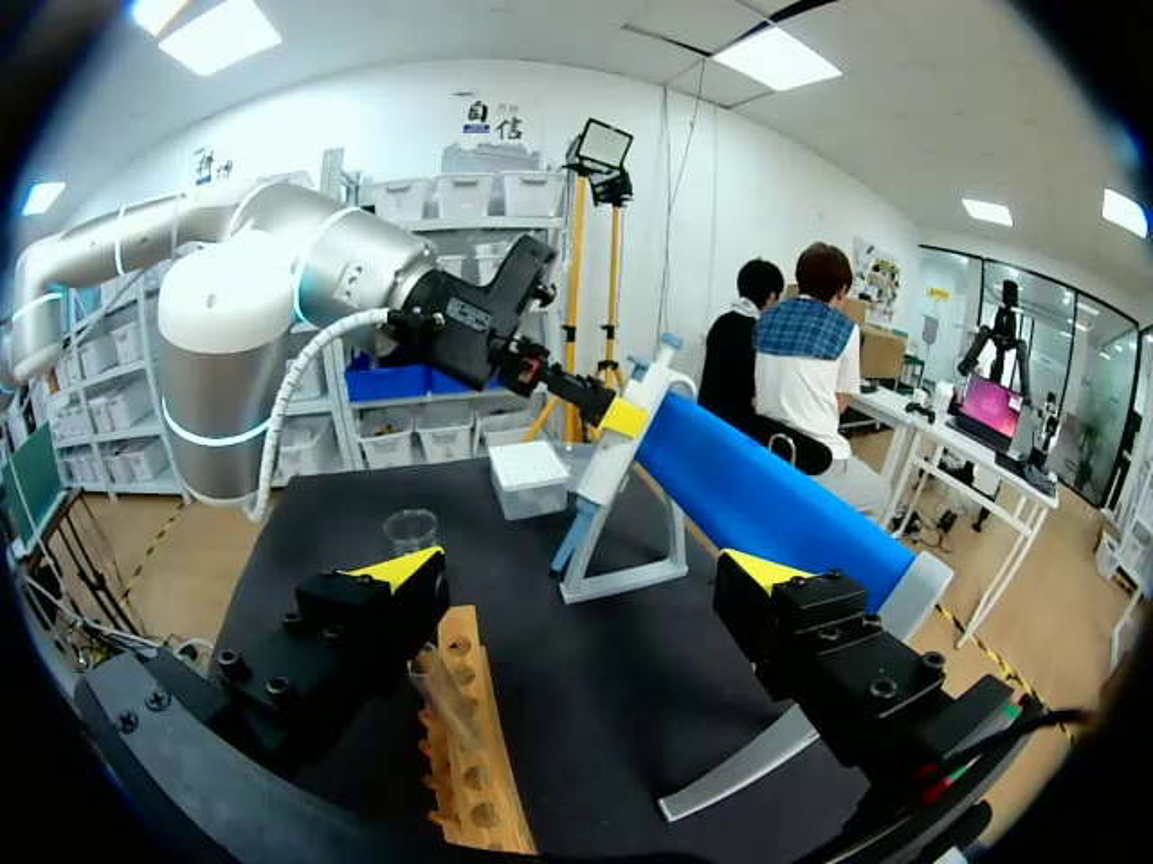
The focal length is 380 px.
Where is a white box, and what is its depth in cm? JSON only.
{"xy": [530, 476], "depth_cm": 56.5}
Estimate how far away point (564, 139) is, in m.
1.920
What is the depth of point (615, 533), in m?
0.539
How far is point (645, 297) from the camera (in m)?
2.498
